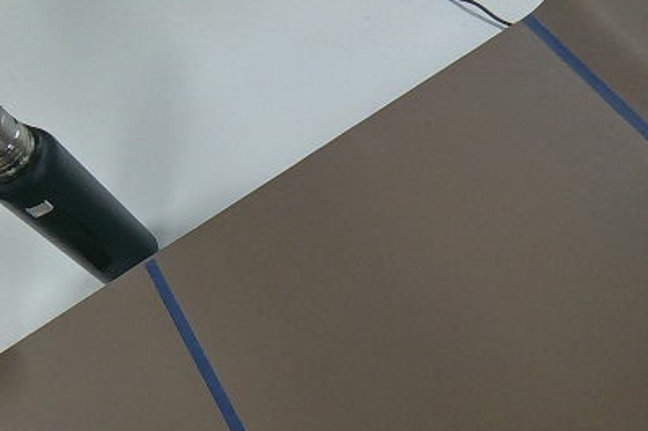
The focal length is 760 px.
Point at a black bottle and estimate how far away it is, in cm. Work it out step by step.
Position in the image: (26, 169)
Opposite edges: (22, 218), (77, 162)
Span in the image = √((77 - 22)² + (218 - 162)²) = 78 px
Real span ≈ 6.7 cm
Distance from the camera = focal length × real span / span in the image = 760 × 6.7 / 78 = 65.3 cm
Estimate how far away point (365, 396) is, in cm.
57.1
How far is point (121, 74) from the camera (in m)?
0.901
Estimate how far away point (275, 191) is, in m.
0.661
